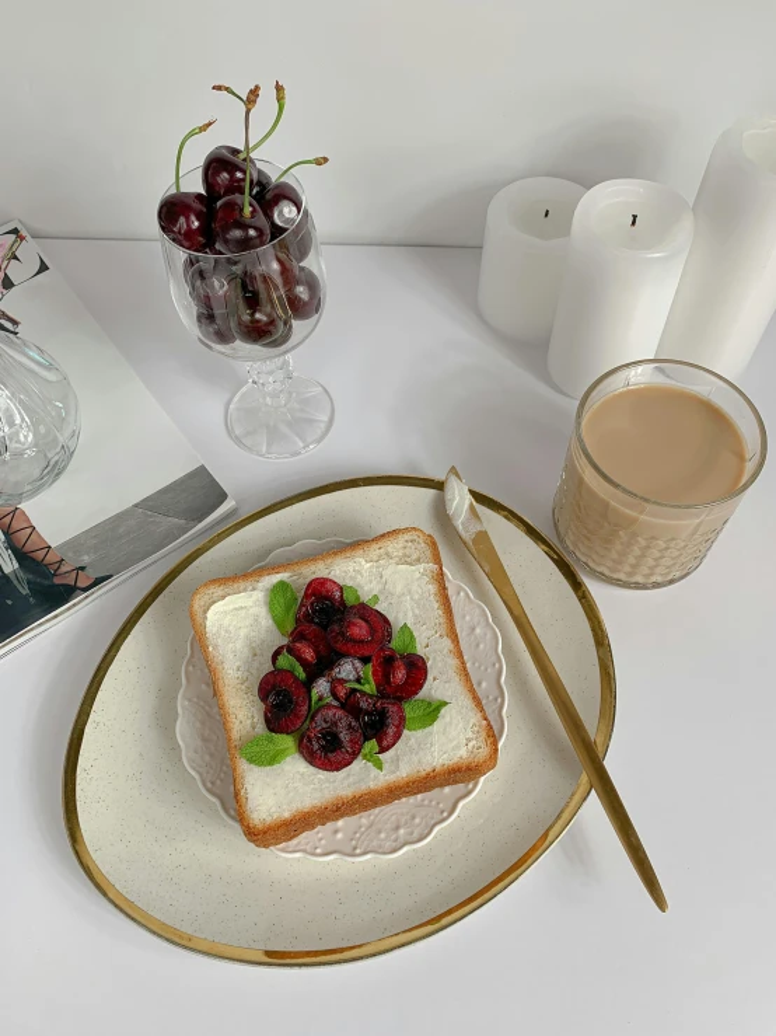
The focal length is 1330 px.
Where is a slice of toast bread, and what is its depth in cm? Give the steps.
Location: (250, 658)
Edge pixels: (280, 843), (401, 529)
Span in the image = √((401 - 280)² + (843 - 529)²) = 337 px
True span ≈ 14.9 cm
Distance = focal length · true span / span in the image = 1330 · 14.9 / 337 = 58.8 cm
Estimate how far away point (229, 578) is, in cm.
61.3
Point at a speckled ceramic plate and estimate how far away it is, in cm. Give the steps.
Location: (308, 896)
Edge pixels: (86, 867), (603, 627)
Span in the image = √((603 - 86)² + (867 - 627)²) = 570 px
True span ≈ 24.8 cm
Distance = focal length · true span / span in the image = 1330 · 24.8 / 570 = 57.9 cm
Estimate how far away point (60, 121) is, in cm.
68.7
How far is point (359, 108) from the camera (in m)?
0.68
